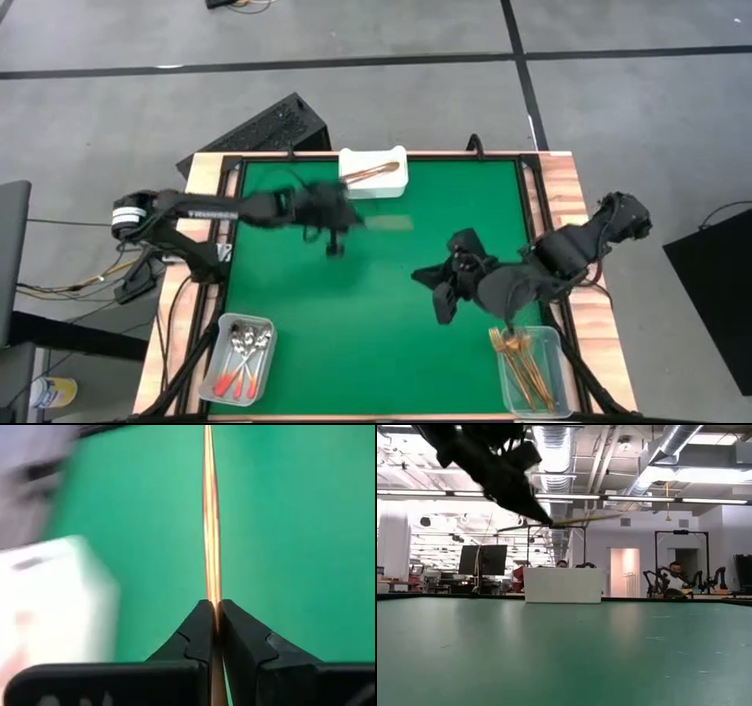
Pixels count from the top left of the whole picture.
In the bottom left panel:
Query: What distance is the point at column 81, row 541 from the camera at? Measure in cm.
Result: Maybe 36.2 centimetres.
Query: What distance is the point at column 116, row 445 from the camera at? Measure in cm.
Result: Maybe 46.2 centimetres.
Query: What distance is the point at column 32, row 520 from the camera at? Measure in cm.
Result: Maybe 41.3 centimetres.
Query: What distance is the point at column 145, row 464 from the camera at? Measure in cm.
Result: Maybe 41.5 centimetres.
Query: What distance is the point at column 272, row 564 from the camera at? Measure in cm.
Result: Maybe 27.2 centimetres.
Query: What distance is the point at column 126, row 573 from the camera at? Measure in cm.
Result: Maybe 31.3 centimetres.
